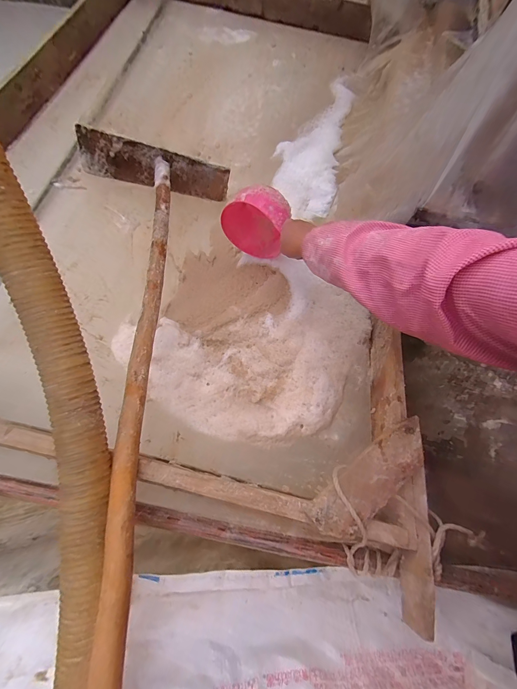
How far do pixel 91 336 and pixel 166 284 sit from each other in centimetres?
19.5

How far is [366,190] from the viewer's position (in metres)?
0.546

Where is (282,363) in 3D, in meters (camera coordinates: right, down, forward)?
(0.047, 0.037, 0.562)

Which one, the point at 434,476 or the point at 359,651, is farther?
the point at 434,476

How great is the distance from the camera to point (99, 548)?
1.002 feet

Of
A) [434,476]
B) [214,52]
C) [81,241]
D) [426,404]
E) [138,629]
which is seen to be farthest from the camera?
[214,52]

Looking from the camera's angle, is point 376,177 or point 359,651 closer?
point 359,651

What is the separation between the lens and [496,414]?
0.500 meters

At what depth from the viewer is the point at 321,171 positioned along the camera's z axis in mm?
827

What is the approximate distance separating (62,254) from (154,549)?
0.662 meters

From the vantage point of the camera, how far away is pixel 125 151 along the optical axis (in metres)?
0.680

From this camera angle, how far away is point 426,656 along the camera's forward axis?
1.320 feet

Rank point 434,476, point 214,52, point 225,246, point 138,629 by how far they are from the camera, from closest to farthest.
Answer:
point 138,629, point 434,476, point 225,246, point 214,52

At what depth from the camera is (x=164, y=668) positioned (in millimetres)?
362

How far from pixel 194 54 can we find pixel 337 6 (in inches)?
18.38

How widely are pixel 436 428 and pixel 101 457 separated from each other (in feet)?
1.781

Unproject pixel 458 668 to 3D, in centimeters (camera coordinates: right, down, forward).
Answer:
(26.9, 43.5, 38.7)

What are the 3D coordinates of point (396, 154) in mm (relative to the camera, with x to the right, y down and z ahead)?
(228, -315, 479)

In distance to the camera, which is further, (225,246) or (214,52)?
(214,52)

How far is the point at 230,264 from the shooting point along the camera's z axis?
739mm

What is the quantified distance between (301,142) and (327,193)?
20.7 centimetres

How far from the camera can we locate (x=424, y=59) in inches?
32.15
